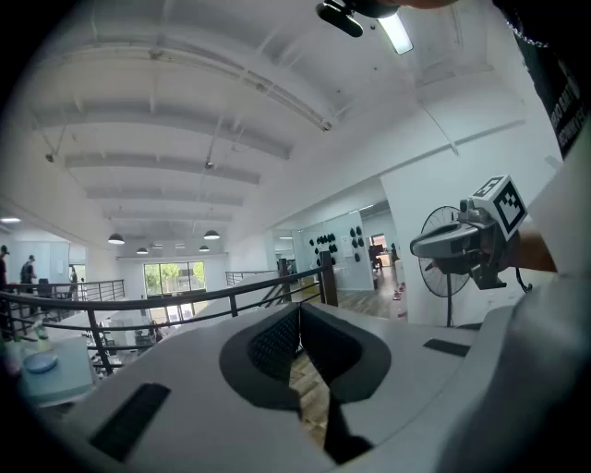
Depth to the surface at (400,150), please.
about 1.36 m
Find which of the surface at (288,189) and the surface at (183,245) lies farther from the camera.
the surface at (183,245)
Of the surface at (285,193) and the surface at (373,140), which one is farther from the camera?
the surface at (285,193)
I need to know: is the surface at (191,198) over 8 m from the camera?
no
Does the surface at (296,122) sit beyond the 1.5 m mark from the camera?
yes
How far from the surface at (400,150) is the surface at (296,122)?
about 1.87 m
